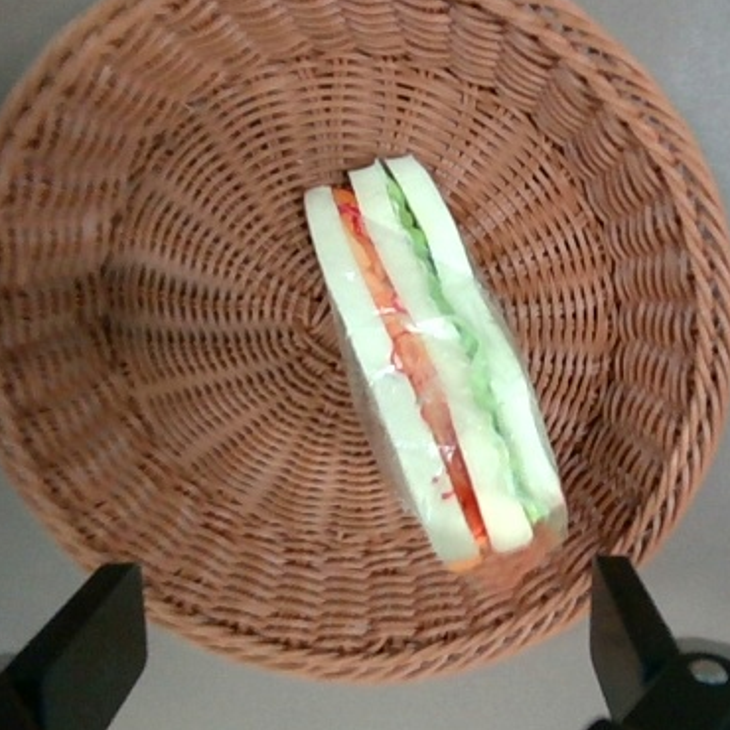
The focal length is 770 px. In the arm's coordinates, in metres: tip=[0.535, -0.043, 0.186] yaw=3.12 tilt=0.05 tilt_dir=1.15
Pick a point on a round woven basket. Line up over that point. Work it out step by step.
Round woven basket: at (133, 271)
Where the gripper would land: (434, 442)
Offset right in the picture ≈ -0.132 m
Offset up in the picture ≈ 0.039 m
Picture right, in the arm's axes = (cos(yaw), sin(yaw)) = (cos(3.12), sin(3.12)) = (-1.000, 0.022)
Picture up, in the arm's axes = (-sin(yaw), cos(yaw)) = (-0.022, -1.000)
Move = offset right × picture right + offset up × picture up = -0.132 × (-1.000, 0.022) + 0.039 × (-0.022, -1.000) = (0.131, -0.042) m
Goal = tip + move = (0.535, -0.043) + (0.131, -0.042) = (0.666, -0.085) m
Length of the move = √(0.131² + (-0.042)²) = 0.138 m
Lined up before the move (within 0.02 m)? 0.138 ≥ 0.02, so no
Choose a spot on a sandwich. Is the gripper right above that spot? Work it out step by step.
Sandwich: at (435, 358)
Where the gripper would land: (434, 442)
Offset right in the picture ≈ 0.000 m
Offset up in the picture ≈ 0.021 m
Picture right, in the arm's axes = (cos(yaw), sin(yaw)) = (cos(3.12), sin(3.12)) = (-1.000, 0.022)
Picture up, in the arm's axes = (-sin(yaw), cos(yaw)) = (-0.022, -1.000)
Move = offset right × picture right + offset up × picture up = 0.000 × (-1.000, 0.022) + 0.021 × (-0.022, -1.000) = (0.000, -0.021) m
Goal = tip + move = (0.535, -0.043) + (0.000, -0.021) = (0.535, -0.064) m
Length of the move = √(0.000² + (-0.021)²) = 0.021 m
Lined up (within 0.02 m)? 0.021 ≥ 0.02, so no
